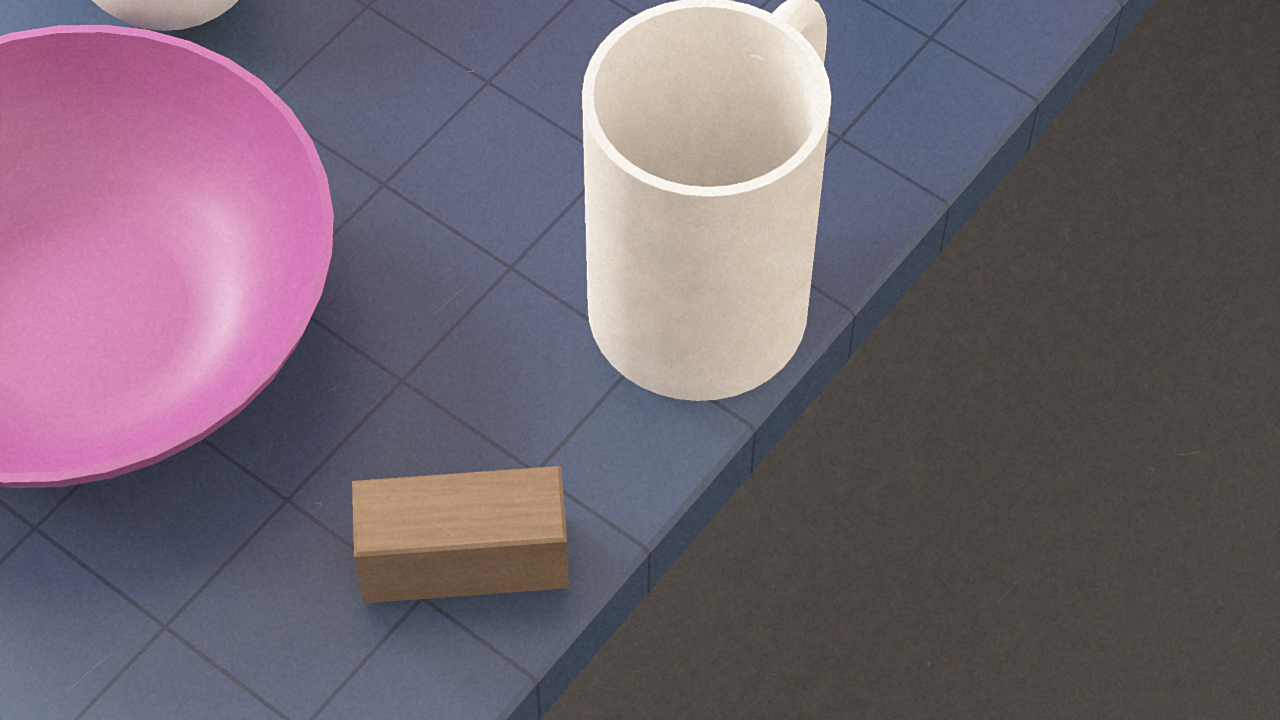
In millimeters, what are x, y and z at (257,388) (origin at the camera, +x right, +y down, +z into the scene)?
(-111, 8, 729)

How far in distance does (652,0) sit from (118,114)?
18.6 cm

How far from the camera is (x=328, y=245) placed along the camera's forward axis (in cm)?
75.5

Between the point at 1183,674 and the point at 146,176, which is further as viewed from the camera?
the point at 1183,674

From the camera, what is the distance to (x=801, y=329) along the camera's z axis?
2.569ft

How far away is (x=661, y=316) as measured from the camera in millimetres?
741

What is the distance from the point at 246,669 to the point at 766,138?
0.727ft

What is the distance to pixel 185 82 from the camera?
2.632ft

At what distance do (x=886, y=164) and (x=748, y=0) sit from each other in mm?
82

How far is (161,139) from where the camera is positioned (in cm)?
81.0

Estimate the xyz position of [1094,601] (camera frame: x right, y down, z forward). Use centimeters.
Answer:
(25.9, 13.7, 143.0)

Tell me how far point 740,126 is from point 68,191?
8.71 inches

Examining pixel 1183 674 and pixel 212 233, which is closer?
pixel 212 233

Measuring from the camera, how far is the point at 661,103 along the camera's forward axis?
75.5 cm

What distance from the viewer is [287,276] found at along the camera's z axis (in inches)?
30.61

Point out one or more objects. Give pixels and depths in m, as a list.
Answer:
- mug (696,251): 0.709 m

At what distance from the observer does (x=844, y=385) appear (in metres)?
1.505

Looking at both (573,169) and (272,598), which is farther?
(573,169)
